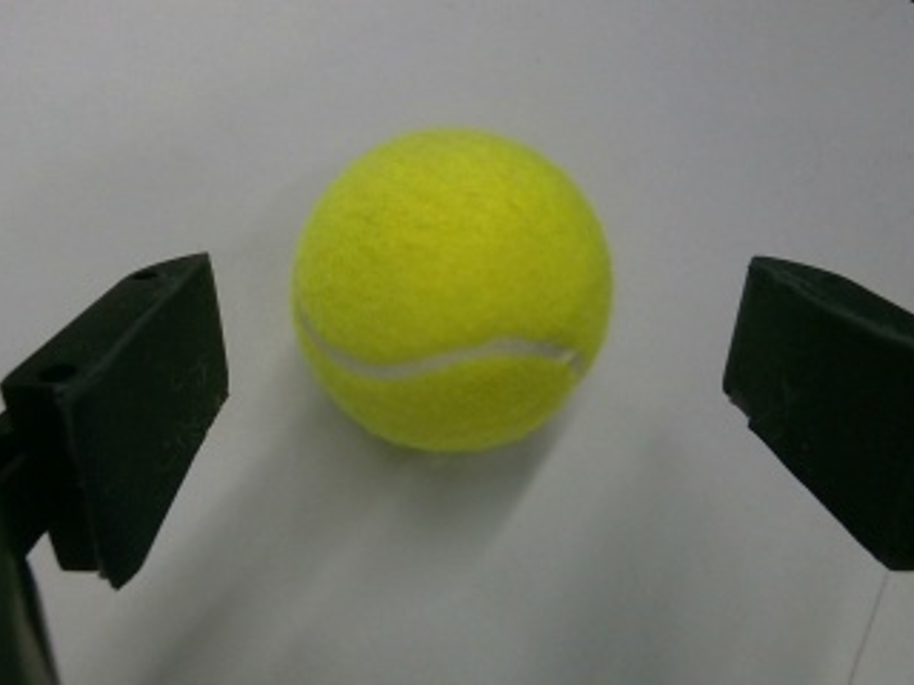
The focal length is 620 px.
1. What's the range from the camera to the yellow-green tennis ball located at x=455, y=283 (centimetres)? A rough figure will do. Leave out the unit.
10
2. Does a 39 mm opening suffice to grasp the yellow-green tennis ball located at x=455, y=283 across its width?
nope
